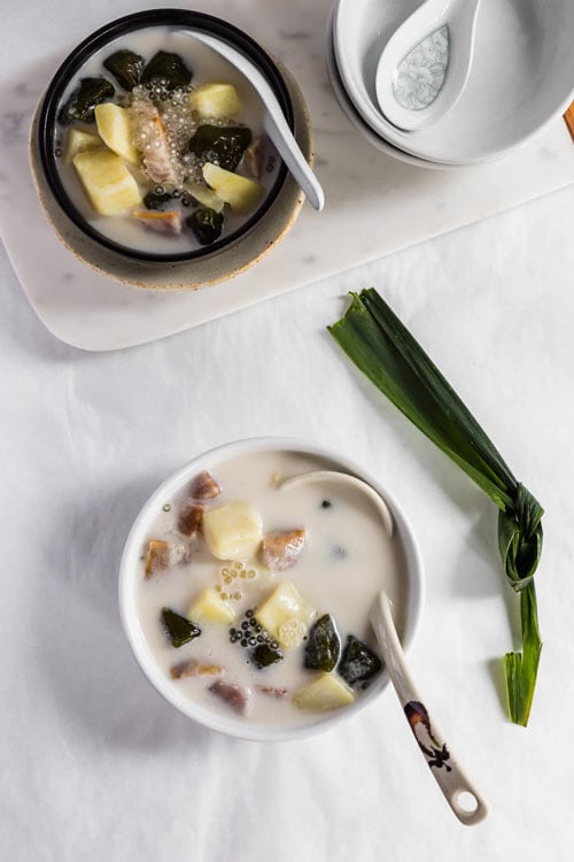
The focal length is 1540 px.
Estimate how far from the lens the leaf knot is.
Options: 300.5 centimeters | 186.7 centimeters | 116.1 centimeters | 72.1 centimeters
72.1 centimeters
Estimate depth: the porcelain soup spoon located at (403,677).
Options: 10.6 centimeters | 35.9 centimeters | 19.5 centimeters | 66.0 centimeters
66.0 centimeters
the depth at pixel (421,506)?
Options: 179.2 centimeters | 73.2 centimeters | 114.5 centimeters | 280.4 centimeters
73.2 centimeters
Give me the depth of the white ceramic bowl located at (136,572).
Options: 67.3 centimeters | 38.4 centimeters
67.3 centimeters
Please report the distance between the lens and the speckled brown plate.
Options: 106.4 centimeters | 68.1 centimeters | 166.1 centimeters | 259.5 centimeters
68.1 centimeters
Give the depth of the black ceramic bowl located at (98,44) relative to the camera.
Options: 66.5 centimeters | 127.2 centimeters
66.5 centimeters
